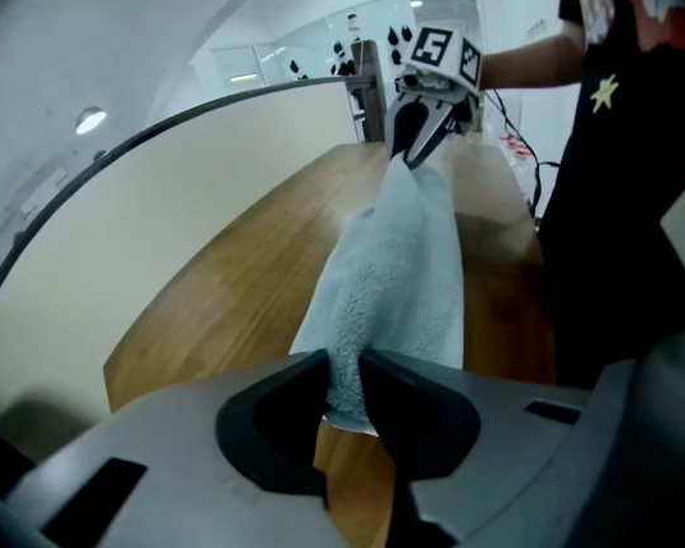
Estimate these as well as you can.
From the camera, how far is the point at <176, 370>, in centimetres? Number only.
20.0
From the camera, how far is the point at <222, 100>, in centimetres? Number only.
31.0
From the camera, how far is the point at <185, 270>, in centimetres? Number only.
34.3
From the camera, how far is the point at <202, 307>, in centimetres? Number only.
26.4
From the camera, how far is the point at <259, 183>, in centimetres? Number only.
46.8
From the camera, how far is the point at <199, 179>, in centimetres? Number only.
33.4
